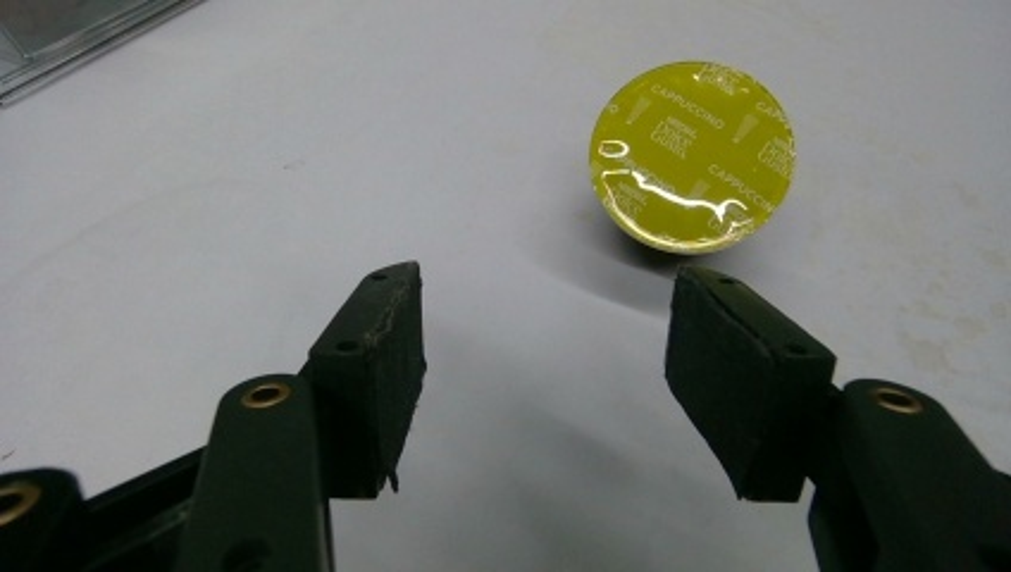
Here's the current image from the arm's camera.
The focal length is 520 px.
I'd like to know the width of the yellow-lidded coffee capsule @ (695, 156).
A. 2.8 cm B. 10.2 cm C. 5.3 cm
C. 5.3 cm
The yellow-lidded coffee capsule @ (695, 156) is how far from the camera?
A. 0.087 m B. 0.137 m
B. 0.137 m
